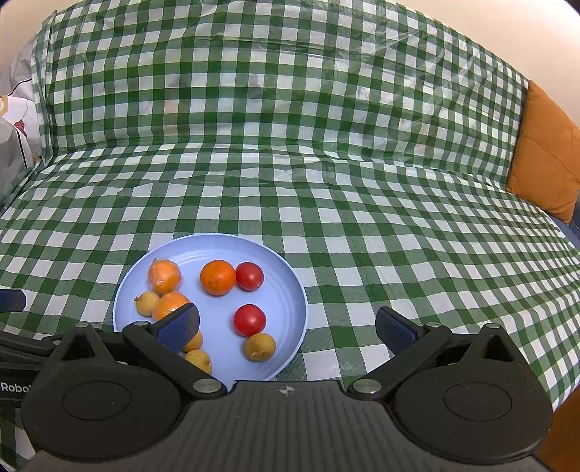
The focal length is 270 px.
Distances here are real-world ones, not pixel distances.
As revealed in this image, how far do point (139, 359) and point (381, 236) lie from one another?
1.242ft

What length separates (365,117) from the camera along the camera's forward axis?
1.840 ft

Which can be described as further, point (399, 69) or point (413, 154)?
point (413, 154)

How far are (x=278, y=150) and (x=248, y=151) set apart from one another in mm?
65

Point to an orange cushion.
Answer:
(547, 155)

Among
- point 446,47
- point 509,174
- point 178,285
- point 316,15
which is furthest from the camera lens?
point 509,174

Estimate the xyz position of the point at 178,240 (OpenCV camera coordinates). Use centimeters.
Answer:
(-12.9, -0.3, 30.3)

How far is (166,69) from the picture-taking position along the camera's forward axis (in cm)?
43.9

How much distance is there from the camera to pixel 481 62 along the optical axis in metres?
0.498

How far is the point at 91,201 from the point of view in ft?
1.186

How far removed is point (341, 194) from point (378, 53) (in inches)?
14.34

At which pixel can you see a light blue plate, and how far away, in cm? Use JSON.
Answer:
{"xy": [286, 290], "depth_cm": 29.0}

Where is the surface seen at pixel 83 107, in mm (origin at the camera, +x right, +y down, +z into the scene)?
(-468, -311, 429)

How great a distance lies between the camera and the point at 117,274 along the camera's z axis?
0.924ft

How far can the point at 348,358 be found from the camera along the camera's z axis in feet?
0.803

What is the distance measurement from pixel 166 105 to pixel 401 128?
54.2 centimetres

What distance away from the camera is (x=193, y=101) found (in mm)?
496

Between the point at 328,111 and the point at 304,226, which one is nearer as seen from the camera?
the point at 304,226

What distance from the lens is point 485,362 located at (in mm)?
55
